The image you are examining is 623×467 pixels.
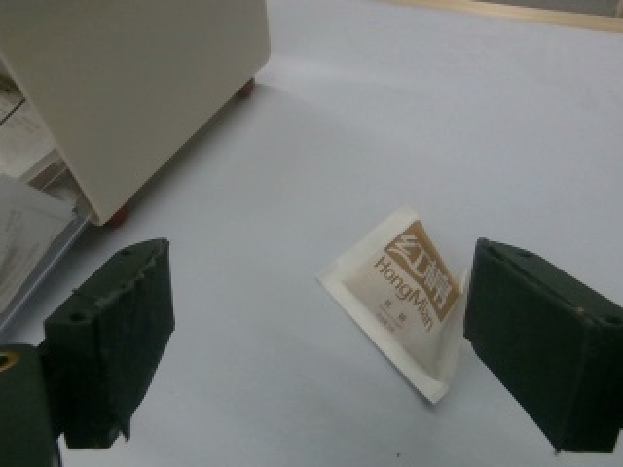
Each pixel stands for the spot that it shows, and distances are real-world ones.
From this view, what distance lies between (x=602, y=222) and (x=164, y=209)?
0.684 feet

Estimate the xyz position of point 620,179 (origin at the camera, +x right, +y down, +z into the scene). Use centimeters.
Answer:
(15.2, -2.7, 22.0)

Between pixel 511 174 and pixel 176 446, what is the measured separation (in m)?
0.20

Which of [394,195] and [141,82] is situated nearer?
[141,82]

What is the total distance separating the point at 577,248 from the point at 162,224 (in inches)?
7.51

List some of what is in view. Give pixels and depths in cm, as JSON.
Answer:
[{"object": "sachet", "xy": [398, 292], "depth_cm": 16.5}]

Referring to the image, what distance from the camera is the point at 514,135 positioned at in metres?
0.24

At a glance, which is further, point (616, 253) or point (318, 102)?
point (318, 102)

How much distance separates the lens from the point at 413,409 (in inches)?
5.95

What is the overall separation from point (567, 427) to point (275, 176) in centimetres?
17.7

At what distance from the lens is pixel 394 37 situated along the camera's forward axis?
1.026 feet

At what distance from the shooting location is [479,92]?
268mm

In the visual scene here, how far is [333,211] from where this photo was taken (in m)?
0.21

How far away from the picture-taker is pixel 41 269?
166mm

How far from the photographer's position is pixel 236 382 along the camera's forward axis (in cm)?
15.7

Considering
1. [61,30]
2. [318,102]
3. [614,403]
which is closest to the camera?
[614,403]

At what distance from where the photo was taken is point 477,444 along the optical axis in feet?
0.47

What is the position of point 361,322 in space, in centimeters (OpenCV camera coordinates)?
(1.9, 3.5, 17.1)
